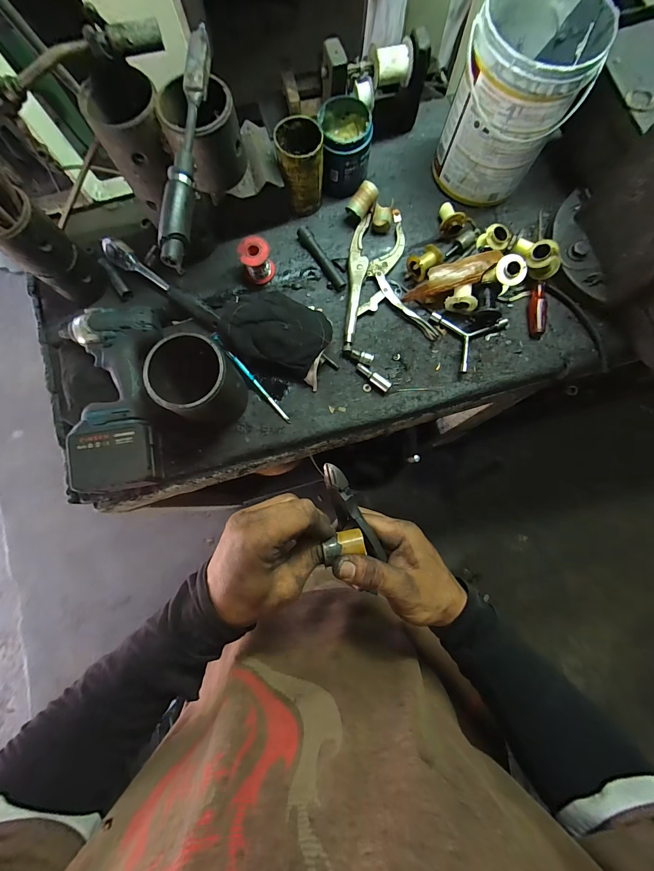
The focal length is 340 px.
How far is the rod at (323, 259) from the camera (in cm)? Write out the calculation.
Edges: (298, 228), (343, 289)
True size across the line of sight ≈ 13.4 cm
Size in the image = √((343 - 298)² + (289 - 228)²) = 76 px
Distance = focal length × true size / size in the image = 340 × 13.4 / 76 = 59.9 cm
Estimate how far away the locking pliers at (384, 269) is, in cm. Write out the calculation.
Edges: (396, 209), (345, 350)
True size across the line of sight ≈ 26.8 cm
Size in the image = √((396 - 345)² + (350 - 209)²) = 150 px
Distance = focal length × true size / size in the image = 340 × 26.8 / 150 = 60.7 cm
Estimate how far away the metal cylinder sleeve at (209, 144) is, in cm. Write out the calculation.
Edges: (179, 76), (219, 198)
True size across the line of sight ≈ 16.3 cm
Size in the image = √((219 - 179)² + (198 - 76)²) = 128 px
Distance = focal length × true size / size in the image = 340 × 16.3 / 128 = 43.3 cm
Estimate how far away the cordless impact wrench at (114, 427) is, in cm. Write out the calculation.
Edges: (113, 307), (113, 493)
True size across the line of sight ≈ 29.4 cm
Size in the image = 493 - 307 = 186 px
Distance = focal length × true size / size in the image = 340 × 29.4 / 186 = 53.7 cm
